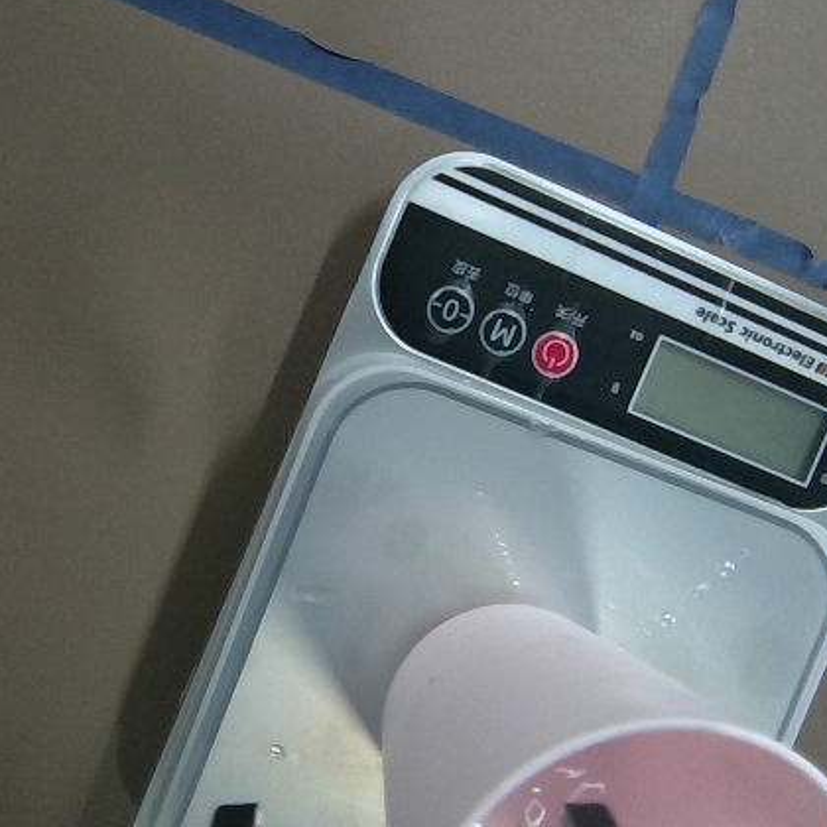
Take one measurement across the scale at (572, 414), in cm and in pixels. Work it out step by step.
Actual size ≈ 14.6 cm
Opposite edges: (278, 475), (809, 696)
Size in the image = √((809 − 278)² + (696 − 475)²) = 575 px
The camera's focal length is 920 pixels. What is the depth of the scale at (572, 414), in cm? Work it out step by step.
Distance from the camera = focal length × actual size / size in the image = 920 × 14.6 / 575 = 23.4 cm
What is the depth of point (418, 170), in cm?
22.4
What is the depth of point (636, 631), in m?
0.225
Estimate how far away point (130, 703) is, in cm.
24.5
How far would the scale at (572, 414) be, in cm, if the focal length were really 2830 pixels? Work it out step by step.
Distance from the camera = focal length × actual size / size in the image = 2830 × 14.6 / 575 = 71.9 cm
